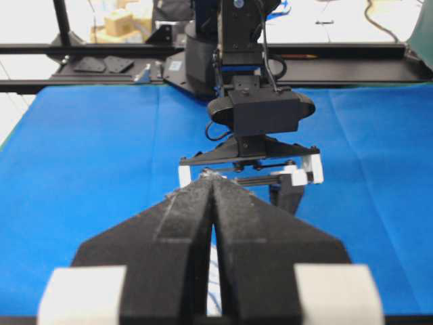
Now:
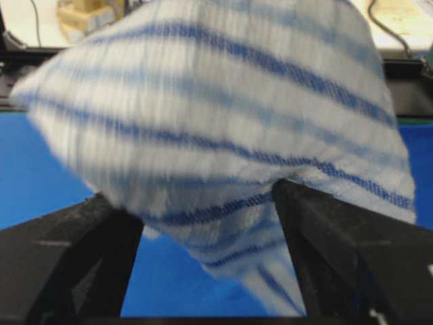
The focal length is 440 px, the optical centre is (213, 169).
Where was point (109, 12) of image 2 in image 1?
[137, 35]
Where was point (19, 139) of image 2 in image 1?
[89, 102]
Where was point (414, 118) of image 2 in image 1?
[394, 82]
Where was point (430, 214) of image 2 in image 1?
[401, 143]
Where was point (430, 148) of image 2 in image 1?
[405, 102]
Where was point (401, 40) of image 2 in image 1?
[393, 35]
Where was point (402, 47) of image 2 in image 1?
[393, 40]
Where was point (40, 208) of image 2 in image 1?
[110, 142]
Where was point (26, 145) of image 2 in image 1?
[94, 105]
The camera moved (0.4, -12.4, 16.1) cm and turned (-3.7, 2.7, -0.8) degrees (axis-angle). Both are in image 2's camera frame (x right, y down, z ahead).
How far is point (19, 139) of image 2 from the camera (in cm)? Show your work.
In image 1: (89, 102)
Lens distortion: small
With the camera's turn undone = (89, 102) rotated by (3.7, -2.7, 0.8) degrees = (66, 69)
Parallax in y = 69 - 139 = -70 px
Pixels from centre = 69 - 169 = -100 px
Depth = (focal length × move down - pixels from centre × move ahead) / parallax = (440 × (-12.4) - (-100) × 16.1) / (-70) = (-5456 - (-1610)) / (-70) = -3846 / (-70) = 54.9 cm
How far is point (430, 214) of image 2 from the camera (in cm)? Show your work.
In image 1: (401, 143)
Lens distortion: small
With the camera's turn undone = (401, 143) rotated by (3.7, -2.7, 0.8) degrees = (378, 118)
Parallax in y = 118 - 214 = -96 px
Pixels from centre = 118 - 169 = -51 px
Depth = (focal length × move down - pixels from centre × move ahead) / parallax = (440 × (-12.4) - (-51) × 16.1) / (-96) = (-5456 - (-821.1)) / (-96) = -4634.9 / (-96) = 48.3 cm
